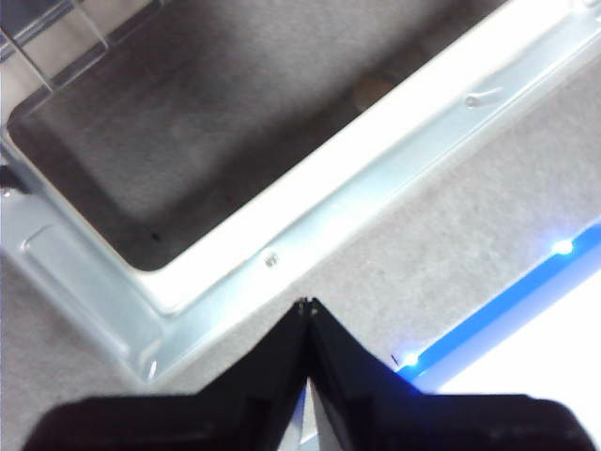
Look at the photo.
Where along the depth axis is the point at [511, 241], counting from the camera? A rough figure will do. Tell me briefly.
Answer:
Around 10 inches.
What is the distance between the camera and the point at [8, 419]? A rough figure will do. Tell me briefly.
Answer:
Roughly 9 inches.
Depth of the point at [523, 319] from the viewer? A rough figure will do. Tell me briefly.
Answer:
Somewhere near 11 inches.
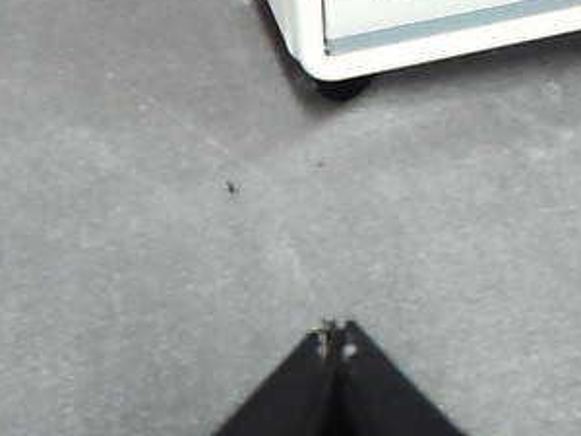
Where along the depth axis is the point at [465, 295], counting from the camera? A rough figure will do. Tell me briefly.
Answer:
Around 9 inches.
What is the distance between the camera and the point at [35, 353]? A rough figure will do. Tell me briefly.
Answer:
Roughly 9 inches.
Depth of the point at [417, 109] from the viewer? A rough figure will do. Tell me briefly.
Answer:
Somewhere near 11 inches.
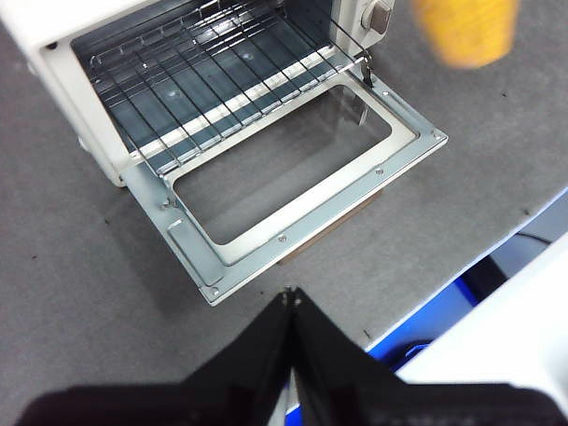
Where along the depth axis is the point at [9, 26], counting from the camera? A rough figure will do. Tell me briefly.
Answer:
Around 11 inches.
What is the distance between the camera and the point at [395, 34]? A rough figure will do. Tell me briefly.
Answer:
Roughly 22 inches.
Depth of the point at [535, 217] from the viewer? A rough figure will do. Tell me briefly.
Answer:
Somewhere near 18 inches.
